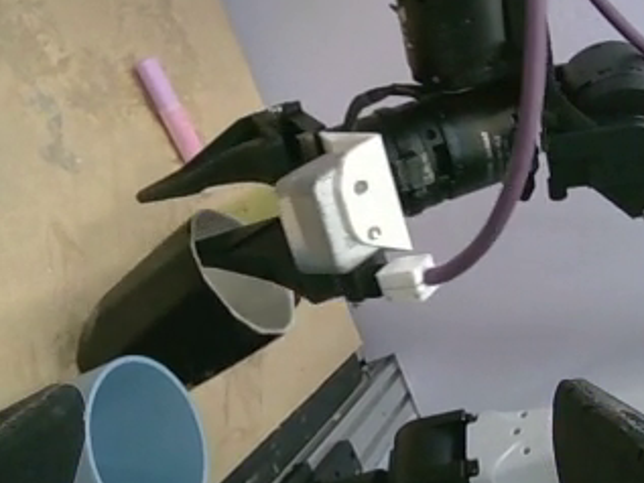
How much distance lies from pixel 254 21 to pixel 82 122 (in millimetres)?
364

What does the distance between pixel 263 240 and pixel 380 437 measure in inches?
17.74

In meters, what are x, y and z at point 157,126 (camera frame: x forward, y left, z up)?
(0.649, 0.132, 0.092)

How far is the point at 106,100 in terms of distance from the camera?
1.962ft

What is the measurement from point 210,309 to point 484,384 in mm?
529

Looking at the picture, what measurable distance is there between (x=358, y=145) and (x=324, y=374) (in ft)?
1.511

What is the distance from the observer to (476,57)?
375mm

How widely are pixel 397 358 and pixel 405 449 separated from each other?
31.8cm

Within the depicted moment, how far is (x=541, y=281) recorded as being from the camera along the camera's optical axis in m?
0.825

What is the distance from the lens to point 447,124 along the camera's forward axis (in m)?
0.393

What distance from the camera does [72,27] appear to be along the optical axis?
0.592 meters

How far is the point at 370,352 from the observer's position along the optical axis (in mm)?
904

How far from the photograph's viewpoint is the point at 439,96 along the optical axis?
398 mm

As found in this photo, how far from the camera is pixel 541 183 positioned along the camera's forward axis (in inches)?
31.67

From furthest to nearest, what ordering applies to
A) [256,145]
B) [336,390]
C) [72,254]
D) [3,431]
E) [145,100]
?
[336,390] → [145,100] → [72,254] → [256,145] → [3,431]

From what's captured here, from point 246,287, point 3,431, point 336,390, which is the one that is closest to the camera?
point 3,431

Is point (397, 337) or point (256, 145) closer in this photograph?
point (256, 145)

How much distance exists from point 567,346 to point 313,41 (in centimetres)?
42.6

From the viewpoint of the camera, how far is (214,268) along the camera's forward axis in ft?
1.390

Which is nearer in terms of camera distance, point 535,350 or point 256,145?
point 256,145

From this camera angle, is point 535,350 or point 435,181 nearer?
point 435,181

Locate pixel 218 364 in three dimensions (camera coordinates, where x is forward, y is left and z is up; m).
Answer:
(0.440, 0.057, -0.068)

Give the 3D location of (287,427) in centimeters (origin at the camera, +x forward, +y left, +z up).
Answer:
(66.1, 2.8, -15.6)
